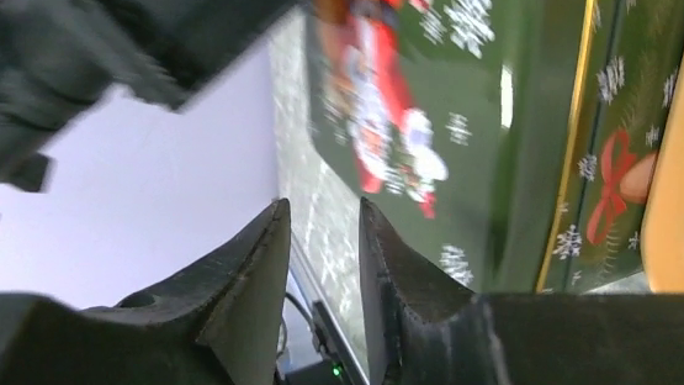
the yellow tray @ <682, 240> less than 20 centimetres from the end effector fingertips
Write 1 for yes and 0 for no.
1
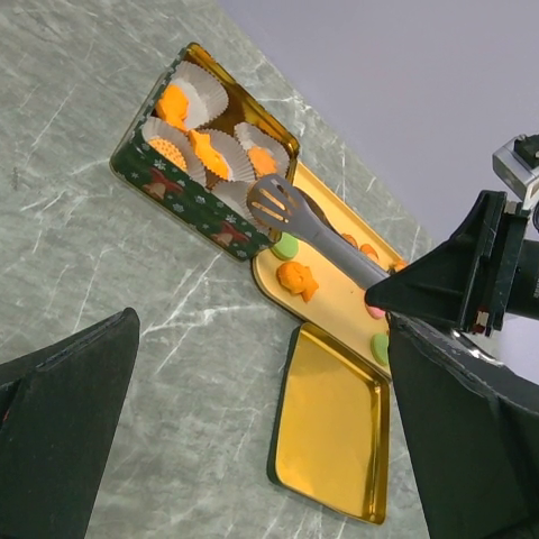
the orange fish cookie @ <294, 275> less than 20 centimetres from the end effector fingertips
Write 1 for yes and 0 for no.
0
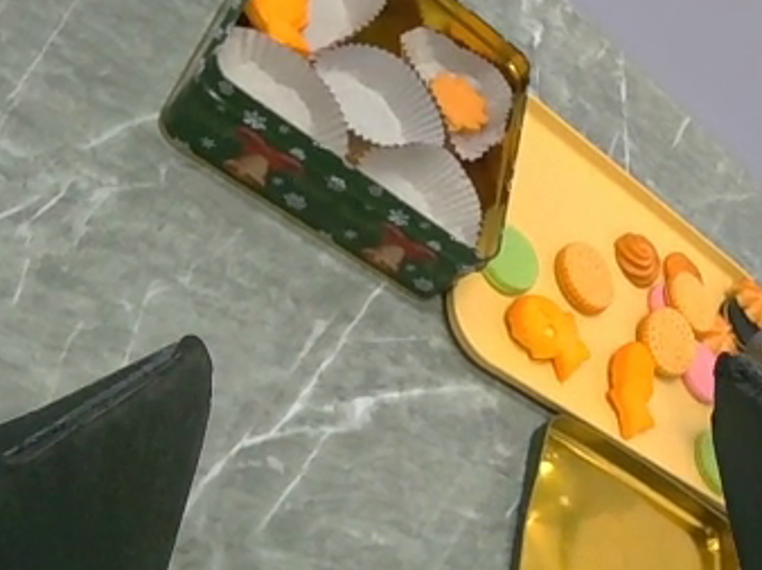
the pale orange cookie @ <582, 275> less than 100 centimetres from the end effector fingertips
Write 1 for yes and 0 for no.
1
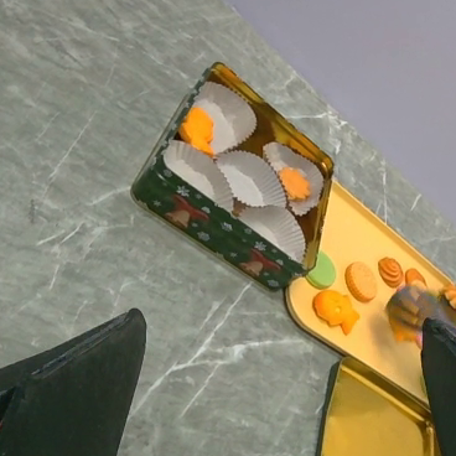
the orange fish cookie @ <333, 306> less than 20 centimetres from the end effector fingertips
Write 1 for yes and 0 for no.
0
